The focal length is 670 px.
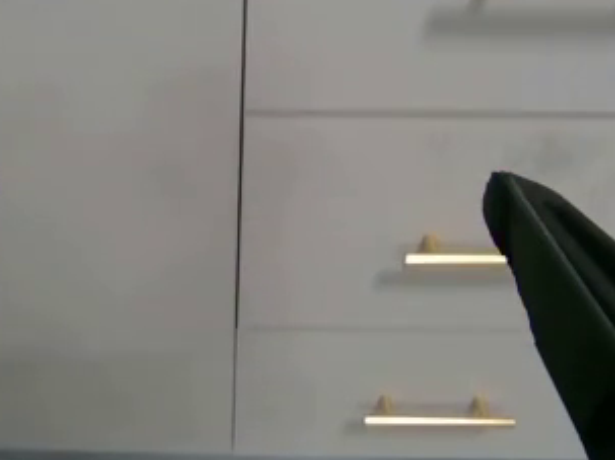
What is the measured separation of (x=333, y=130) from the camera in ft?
1.54

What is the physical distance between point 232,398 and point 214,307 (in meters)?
0.13

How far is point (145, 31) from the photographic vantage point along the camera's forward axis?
409 millimetres

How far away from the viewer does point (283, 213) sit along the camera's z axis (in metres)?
0.51

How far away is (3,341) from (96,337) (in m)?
0.09

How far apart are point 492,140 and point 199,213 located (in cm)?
21.7

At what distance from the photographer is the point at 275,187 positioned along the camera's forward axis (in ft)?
1.63

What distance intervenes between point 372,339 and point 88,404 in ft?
0.96

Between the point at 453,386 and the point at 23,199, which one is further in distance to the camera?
the point at 453,386

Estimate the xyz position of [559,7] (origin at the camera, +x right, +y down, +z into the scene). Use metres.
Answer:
(0.153, -0.139, 0.436)

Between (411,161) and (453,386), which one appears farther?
(453,386)

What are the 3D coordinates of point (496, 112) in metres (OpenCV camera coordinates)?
(0.126, -0.081, 0.478)

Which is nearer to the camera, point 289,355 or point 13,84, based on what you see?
point 13,84

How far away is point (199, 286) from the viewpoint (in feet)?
1.83

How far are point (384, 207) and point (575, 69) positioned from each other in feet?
0.51

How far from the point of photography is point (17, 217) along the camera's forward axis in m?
0.49

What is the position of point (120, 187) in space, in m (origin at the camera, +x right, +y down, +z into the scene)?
(-0.140, -0.032, 0.485)

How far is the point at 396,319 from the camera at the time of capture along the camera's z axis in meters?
0.60

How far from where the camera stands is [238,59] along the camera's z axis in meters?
0.43

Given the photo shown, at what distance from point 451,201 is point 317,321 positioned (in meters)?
0.16

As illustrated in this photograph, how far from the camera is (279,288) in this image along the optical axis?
0.56m
